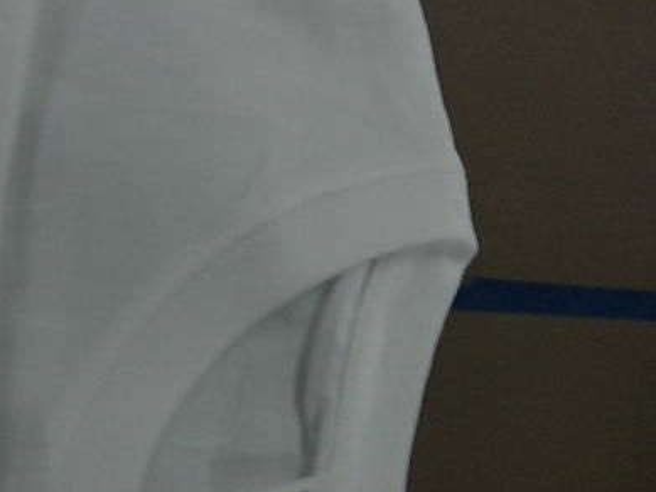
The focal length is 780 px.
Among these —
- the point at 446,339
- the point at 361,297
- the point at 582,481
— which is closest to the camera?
the point at 361,297

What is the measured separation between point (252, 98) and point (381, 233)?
0.049 m

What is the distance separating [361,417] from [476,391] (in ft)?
0.137

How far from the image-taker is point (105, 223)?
17.6 centimetres

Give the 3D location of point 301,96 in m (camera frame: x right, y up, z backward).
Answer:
(-0.007, 0.038, -0.198)

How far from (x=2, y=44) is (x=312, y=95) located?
75mm

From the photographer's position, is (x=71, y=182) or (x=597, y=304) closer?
(x=71, y=182)

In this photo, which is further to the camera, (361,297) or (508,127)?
(508,127)

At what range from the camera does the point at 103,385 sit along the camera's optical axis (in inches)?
6.90

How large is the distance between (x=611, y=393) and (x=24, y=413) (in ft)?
0.582

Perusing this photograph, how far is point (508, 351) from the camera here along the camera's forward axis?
0.234m

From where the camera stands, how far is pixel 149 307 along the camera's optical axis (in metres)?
0.179

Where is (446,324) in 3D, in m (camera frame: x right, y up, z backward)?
(0.034, -0.022, -0.224)

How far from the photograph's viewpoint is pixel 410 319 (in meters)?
0.212

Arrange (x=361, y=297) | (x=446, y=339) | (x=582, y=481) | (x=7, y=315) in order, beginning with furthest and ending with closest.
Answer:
(x=582, y=481) > (x=446, y=339) > (x=361, y=297) > (x=7, y=315)

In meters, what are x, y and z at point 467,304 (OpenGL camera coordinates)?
(0.041, -0.017, -0.228)

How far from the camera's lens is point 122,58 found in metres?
0.177

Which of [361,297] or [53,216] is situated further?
[361,297]

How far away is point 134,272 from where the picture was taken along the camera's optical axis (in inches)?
7.02

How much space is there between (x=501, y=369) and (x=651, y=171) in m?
0.090

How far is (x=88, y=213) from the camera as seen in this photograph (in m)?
0.174

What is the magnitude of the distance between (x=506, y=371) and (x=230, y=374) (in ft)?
0.290

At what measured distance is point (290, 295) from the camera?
194mm
